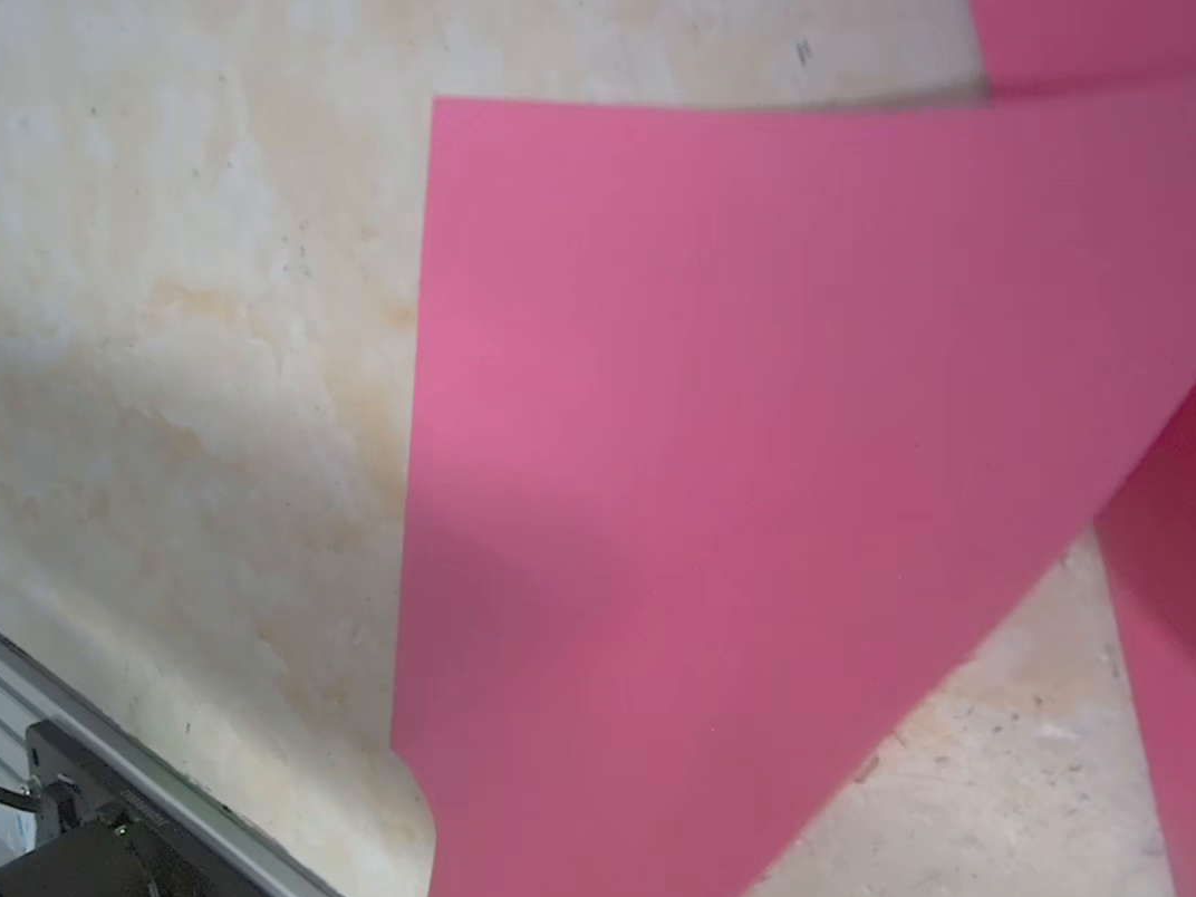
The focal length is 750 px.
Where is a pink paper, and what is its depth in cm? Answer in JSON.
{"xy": [810, 355], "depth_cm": 15.8}
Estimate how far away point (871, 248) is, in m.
0.147
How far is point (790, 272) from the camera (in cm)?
15.6
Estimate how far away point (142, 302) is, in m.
0.280
